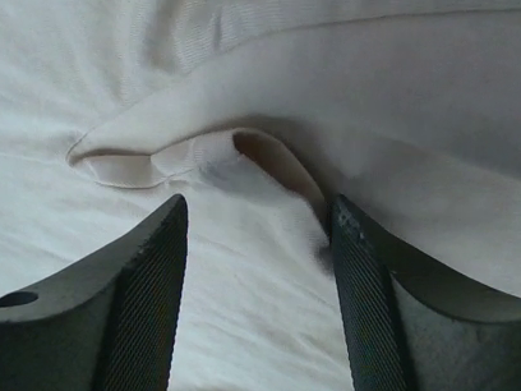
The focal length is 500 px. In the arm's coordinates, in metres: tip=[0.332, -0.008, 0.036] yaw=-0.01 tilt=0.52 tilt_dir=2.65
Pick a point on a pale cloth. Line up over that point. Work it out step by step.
Pale cloth: pixel (430, 15)
Where the gripper would land: (271, 188)
Error right in the image ≈ 0.036 m
Error up in the image ≈ 0.060 m
Image right, in the arm's axes = (cos(yaw), sin(yaw)) = (cos(-0.01), sin(-0.01)) = (1.000, -0.010)
Image up, in the arm's axes = (-sin(yaw), cos(yaw)) = (0.010, 1.000)
Move = error right * image right + error up * image up = 0.036 * (1.000, -0.010) + 0.060 * (0.010, 1.000) = (0.037, 0.060) m
Goal = tip + move = (0.332, -0.008) + (0.037, 0.060) = (0.369, 0.052) m
Length of the move = sqrt(0.037^2 + 0.060^2) = 0.070 m
Lined up already (within 0.02 m)? 0.070 >= 0.02, so no
